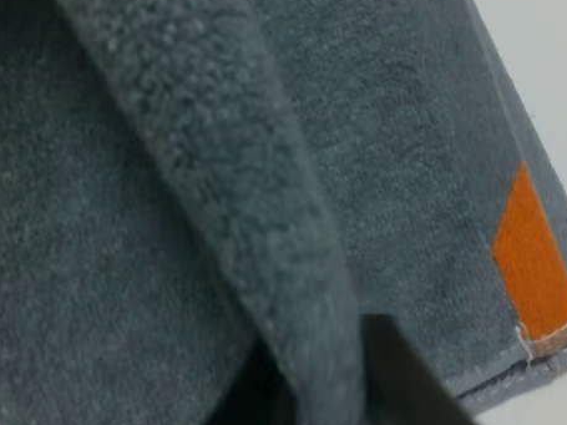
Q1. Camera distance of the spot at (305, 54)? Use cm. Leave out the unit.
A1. 20.1

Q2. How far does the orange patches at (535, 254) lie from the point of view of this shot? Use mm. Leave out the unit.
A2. 216

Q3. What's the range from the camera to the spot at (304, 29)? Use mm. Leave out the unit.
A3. 201

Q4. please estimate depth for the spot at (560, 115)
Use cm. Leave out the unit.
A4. 21.9

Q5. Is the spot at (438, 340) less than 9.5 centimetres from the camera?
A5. No.

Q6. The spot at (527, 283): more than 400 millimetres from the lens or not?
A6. No.

